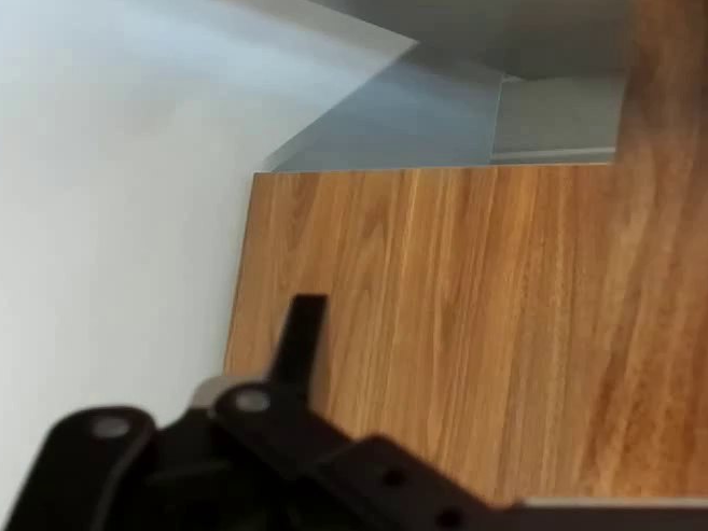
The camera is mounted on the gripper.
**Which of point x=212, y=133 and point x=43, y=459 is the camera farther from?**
point x=212, y=133

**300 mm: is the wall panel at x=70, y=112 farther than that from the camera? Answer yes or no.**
yes

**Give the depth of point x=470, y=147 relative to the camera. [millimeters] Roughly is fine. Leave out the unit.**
1005

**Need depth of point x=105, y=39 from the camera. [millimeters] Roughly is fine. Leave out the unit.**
757

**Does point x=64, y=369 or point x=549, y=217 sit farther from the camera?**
point x=64, y=369

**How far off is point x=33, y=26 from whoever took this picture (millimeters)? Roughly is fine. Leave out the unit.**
724

